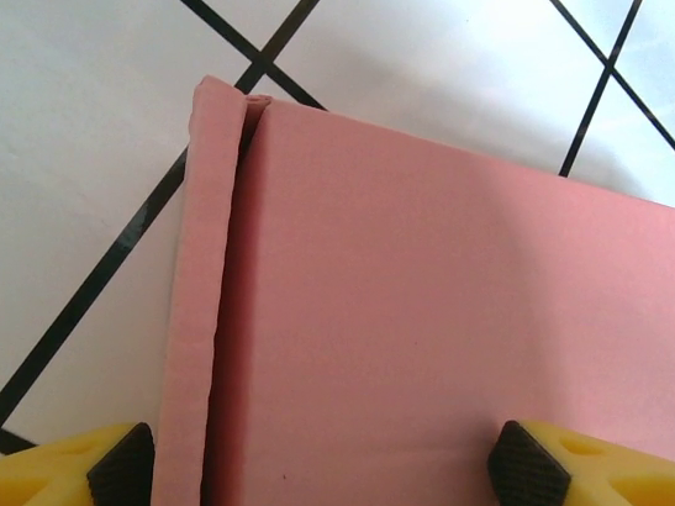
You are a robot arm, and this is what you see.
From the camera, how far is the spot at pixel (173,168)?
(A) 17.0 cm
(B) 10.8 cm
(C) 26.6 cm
(B)
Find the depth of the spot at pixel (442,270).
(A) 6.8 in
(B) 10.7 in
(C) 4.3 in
(C)
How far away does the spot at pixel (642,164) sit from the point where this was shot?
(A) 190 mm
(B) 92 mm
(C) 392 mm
(A)
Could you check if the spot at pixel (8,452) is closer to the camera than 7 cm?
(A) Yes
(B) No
(B)
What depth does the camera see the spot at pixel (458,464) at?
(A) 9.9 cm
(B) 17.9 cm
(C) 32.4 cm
(A)
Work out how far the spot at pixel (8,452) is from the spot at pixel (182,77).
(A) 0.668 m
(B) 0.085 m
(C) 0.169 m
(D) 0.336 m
(B)
